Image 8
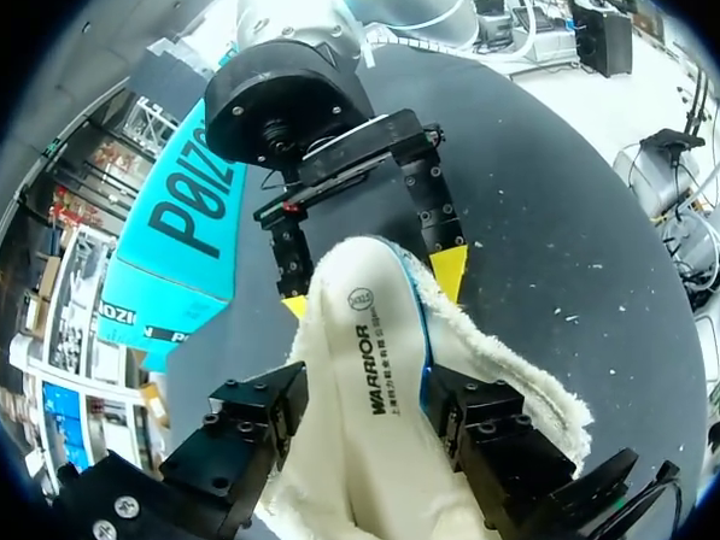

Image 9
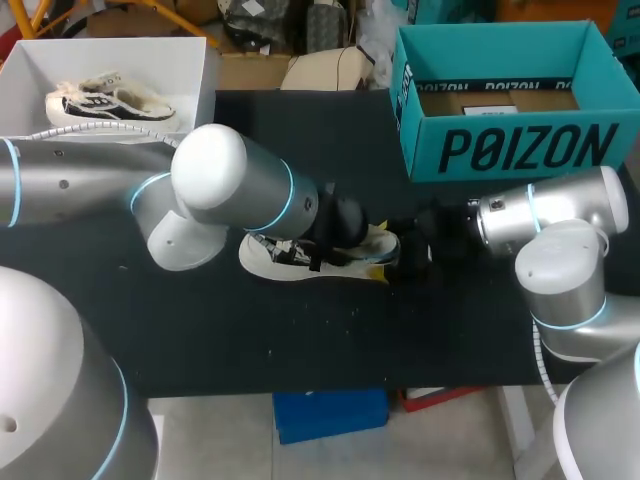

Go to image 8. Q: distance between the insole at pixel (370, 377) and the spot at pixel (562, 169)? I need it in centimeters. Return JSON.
{"value_cm": 19.1}
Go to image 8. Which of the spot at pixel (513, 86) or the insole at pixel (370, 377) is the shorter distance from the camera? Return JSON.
{"value": "insole at pixel (370, 377)"}
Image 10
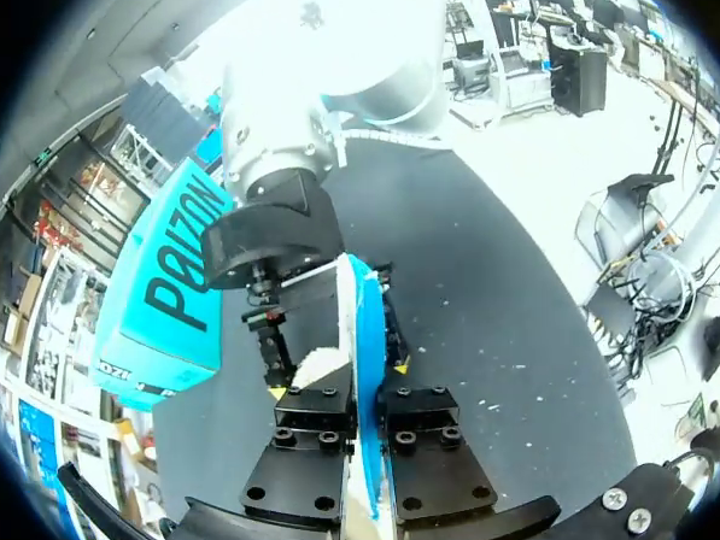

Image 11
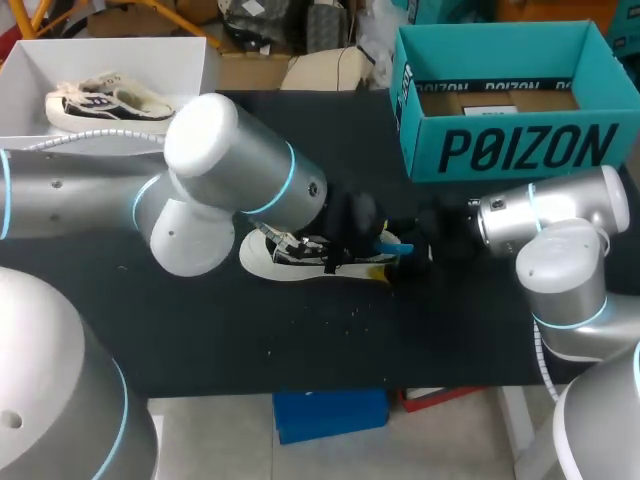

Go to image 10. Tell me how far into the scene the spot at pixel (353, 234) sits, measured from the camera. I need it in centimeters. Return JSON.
{"value_cm": 29.3}
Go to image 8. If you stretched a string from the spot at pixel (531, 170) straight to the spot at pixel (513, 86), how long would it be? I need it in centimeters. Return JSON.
{"value_cm": 12.8}
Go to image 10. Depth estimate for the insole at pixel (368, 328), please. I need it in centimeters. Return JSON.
{"value_cm": 9.9}
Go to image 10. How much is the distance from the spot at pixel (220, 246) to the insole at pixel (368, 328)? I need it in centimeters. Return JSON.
{"value_cm": 8.4}
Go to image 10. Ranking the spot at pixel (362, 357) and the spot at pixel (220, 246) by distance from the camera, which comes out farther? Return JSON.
{"value": "spot at pixel (220, 246)"}
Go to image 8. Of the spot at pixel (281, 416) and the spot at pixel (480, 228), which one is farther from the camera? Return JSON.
{"value": "spot at pixel (480, 228)"}
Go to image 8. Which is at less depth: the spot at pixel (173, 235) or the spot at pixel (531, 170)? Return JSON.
{"value": "spot at pixel (531, 170)"}
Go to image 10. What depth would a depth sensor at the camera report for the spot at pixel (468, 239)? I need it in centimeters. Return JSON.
{"value_cm": 22.7}
